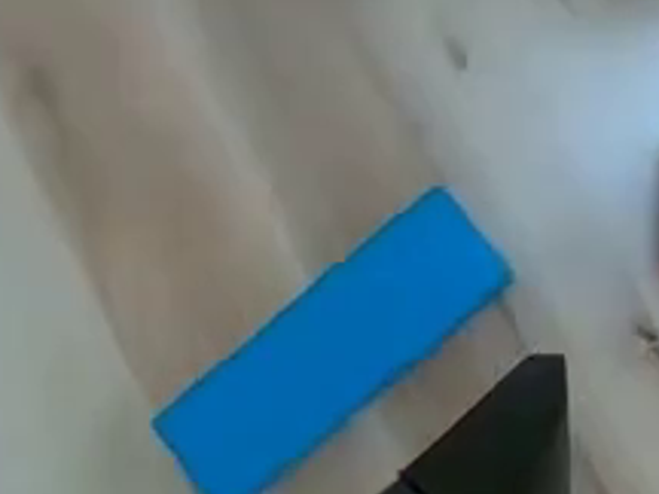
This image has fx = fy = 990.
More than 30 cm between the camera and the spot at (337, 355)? No
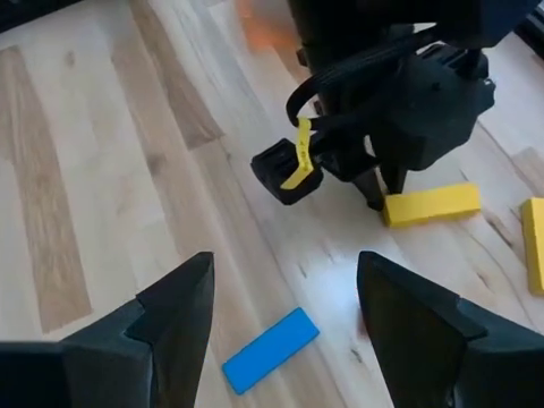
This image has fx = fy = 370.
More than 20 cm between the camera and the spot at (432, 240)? Yes
